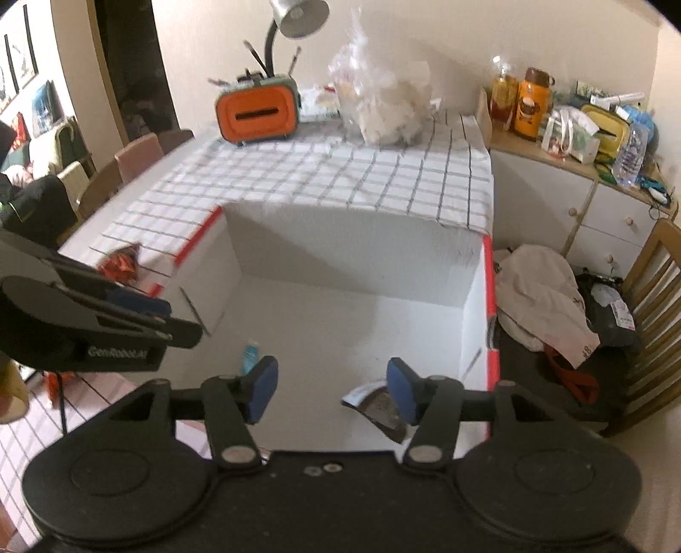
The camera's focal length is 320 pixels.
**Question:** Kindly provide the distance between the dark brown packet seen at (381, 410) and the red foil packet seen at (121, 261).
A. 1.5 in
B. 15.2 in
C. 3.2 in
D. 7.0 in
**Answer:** B.

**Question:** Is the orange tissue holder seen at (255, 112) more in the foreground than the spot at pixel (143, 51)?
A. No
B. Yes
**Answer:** B.

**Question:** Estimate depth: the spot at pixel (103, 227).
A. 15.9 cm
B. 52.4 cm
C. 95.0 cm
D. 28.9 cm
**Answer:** B.

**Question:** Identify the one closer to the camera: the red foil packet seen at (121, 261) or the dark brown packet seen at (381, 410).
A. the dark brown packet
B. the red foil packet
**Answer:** A.

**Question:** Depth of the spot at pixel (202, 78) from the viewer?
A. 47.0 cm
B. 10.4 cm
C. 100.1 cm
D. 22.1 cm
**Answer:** C.

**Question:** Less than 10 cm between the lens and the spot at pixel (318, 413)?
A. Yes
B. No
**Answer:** B.

